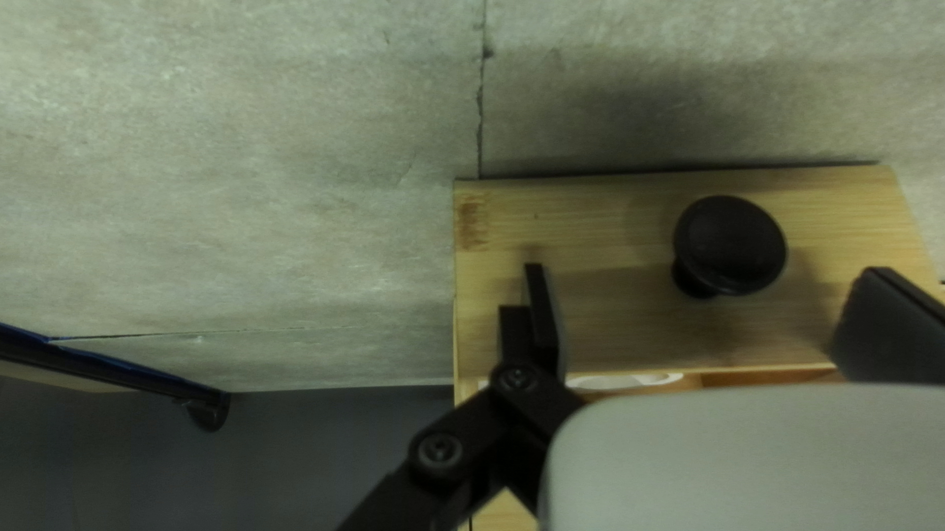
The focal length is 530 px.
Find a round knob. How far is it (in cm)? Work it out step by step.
Position in the image: (730, 247)
Edges: (673, 246), (787, 246)
Size in the image = 787 − 673 = 114 px
Actual size ≈ 3.2 cm
Depth = focal length × actual size ÷ size in the image = 530 × 3.2 ÷ 114 = 14.9 cm
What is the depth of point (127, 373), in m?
0.470
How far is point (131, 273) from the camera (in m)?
0.266
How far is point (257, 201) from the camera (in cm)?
20.0
